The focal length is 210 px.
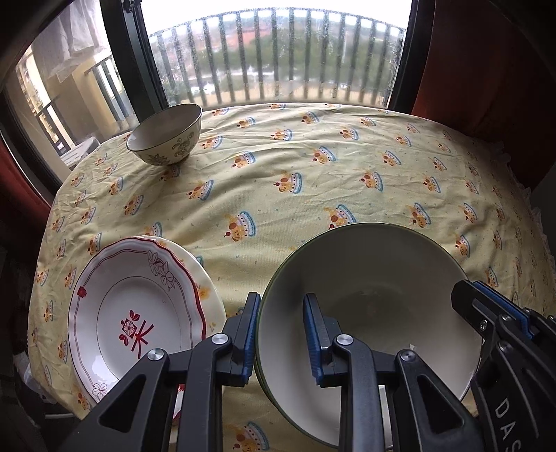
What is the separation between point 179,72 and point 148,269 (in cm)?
59.6

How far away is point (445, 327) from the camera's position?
9.7cm

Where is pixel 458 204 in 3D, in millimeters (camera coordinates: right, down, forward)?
(291, -63, 255)

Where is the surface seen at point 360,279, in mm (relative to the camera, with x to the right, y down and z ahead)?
(51, 23, 128)

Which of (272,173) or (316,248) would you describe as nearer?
(316,248)

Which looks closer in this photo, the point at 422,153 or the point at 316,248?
the point at 316,248

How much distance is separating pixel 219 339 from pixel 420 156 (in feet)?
1.364

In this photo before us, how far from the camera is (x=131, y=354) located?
14.9 centimetres

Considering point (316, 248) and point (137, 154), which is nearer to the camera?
point (316, 248)

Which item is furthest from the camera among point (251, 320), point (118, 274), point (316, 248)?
point (118, 274)

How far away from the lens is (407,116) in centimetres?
37.3

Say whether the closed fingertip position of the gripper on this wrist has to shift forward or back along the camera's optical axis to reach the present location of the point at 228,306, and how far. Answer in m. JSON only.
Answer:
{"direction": "forward", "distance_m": 0.067}

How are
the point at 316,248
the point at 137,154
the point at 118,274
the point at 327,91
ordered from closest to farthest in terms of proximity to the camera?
the point at 316,248
the point at 118,274
the point at 137,154
the point at 327,91

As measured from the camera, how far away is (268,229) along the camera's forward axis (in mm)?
238

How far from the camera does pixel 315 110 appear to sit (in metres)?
0.364

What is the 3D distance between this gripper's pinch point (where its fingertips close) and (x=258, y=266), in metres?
0.090

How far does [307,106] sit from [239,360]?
0.453 meters

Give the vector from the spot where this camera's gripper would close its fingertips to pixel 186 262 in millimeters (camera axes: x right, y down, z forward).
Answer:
(-83, -18, 45)

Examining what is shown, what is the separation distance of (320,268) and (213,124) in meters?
0.366

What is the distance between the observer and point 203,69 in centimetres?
42.6

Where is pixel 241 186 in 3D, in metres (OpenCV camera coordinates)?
(-0.051, -0.074, 0.268)

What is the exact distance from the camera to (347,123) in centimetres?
34.4

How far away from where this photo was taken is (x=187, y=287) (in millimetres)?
153

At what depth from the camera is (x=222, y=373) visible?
6.4 cm

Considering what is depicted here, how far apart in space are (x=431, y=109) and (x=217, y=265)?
0.614m

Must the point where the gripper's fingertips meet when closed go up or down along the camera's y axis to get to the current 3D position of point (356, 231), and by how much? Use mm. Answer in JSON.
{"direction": "up", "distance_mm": 42}

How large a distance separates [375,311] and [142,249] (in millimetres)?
200
